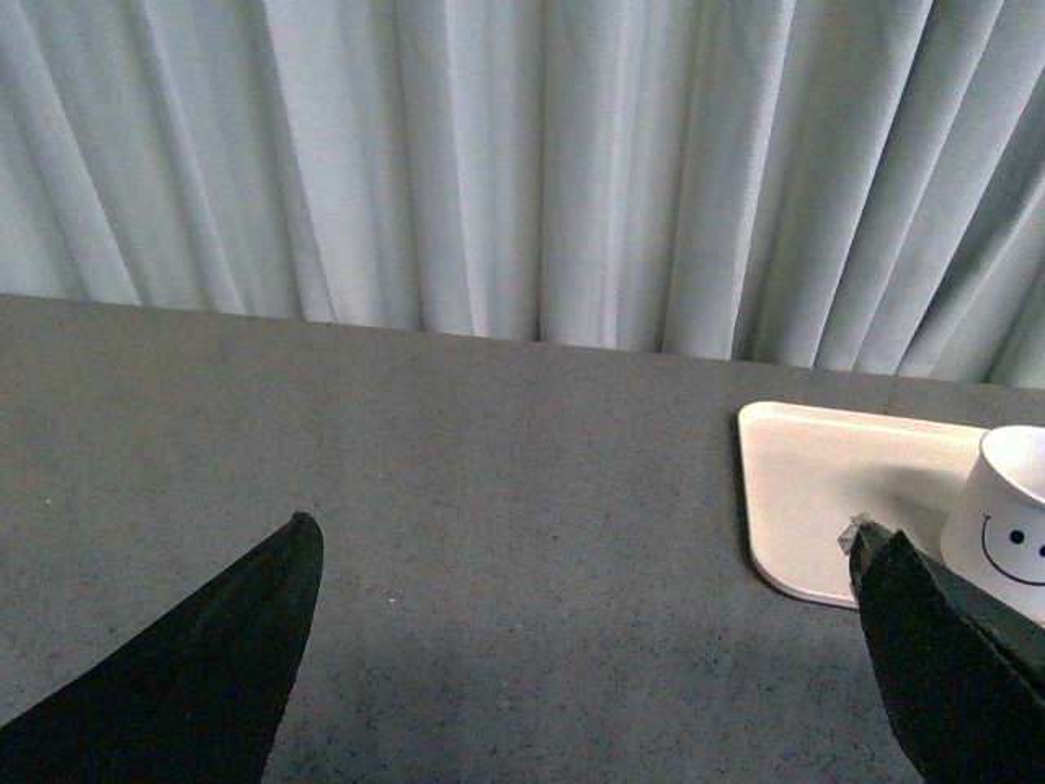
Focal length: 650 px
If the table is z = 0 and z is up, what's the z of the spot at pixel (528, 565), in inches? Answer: 0.0 in
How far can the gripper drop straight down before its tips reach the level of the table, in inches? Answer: 9.1 in
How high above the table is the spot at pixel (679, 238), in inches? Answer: 4.9 in
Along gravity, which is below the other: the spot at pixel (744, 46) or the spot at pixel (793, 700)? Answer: the spot at pixel (793, 700)
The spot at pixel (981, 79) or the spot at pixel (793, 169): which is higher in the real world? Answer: the spot at pixel (981, 79)
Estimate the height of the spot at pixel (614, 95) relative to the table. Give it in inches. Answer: 10.0 in
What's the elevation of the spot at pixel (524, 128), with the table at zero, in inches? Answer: 8.7 in
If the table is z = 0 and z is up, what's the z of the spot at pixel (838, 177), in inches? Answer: 7.8 in
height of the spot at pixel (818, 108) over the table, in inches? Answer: 9.9 in
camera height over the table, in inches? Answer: 11.8 in
